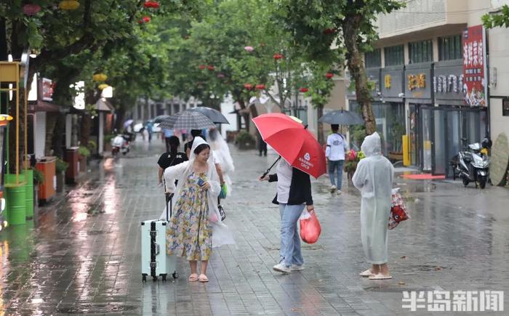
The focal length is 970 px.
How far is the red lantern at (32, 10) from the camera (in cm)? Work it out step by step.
Endpoints: (22, 9), (40, 9)
True size ≈ 29.5 cm
Apparent size = 40 - 22 = 18 px
Distance from the camera = focal length × true size / apparent size = 970 × 29.5 / 18 = 1589.7 cm
